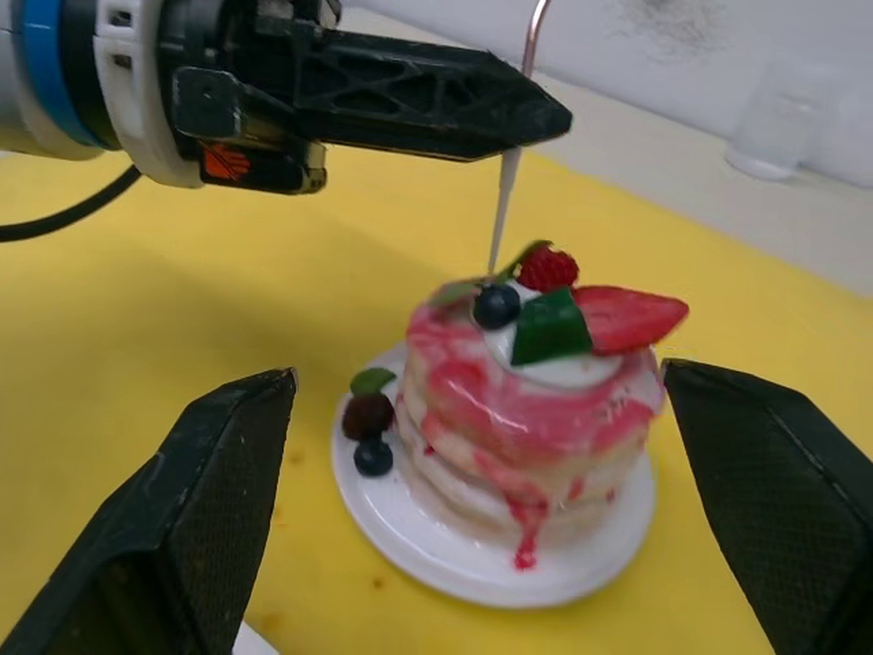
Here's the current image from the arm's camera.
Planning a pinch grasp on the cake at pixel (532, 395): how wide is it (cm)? 7.8 cm
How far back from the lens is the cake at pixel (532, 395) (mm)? 150 mm
